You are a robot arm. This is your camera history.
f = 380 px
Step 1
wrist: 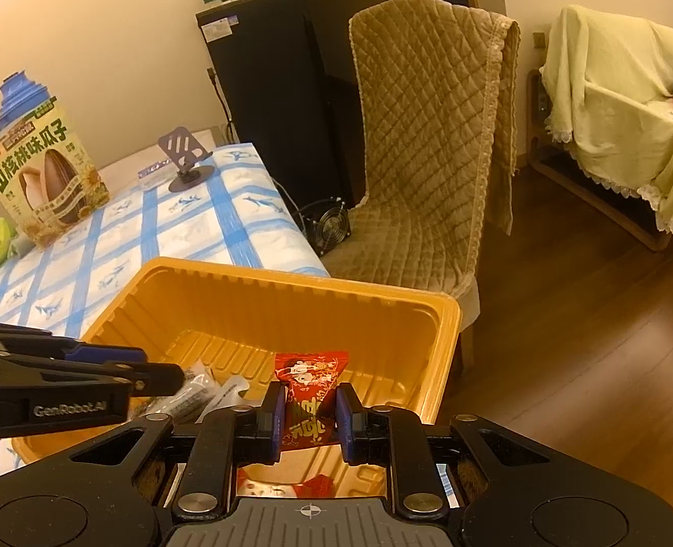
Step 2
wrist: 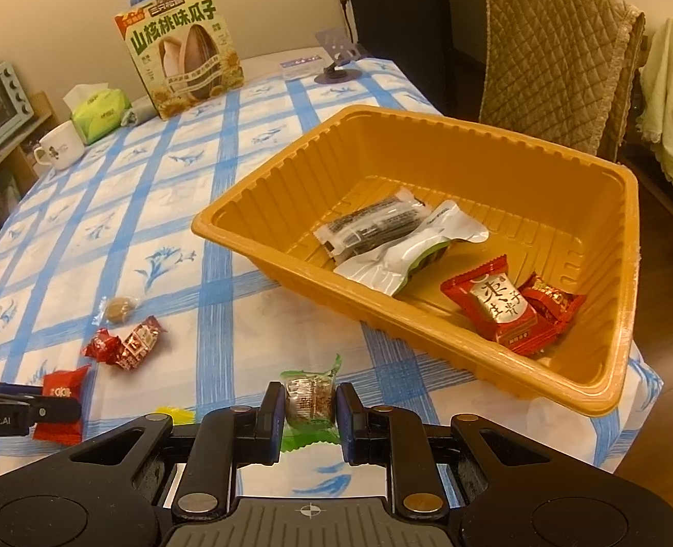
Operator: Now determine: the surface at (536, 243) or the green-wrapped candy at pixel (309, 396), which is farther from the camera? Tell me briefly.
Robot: The surface at (536, 243) is the farther one.
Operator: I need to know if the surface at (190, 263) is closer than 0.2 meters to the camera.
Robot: No.
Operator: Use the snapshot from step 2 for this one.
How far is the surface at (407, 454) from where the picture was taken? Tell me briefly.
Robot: It's about 0.071 meters away.
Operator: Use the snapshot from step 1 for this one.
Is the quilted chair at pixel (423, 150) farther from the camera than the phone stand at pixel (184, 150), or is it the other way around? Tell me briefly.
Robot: It's the quilted chair.
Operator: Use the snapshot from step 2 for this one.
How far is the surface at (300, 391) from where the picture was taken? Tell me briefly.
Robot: Looks like 0.131 meters.
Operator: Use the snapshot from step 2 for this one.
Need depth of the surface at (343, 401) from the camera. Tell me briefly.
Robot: The depth is 0.115 meters.
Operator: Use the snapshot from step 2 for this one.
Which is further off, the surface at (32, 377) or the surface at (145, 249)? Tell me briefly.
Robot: It would be the surface at (145, 249).
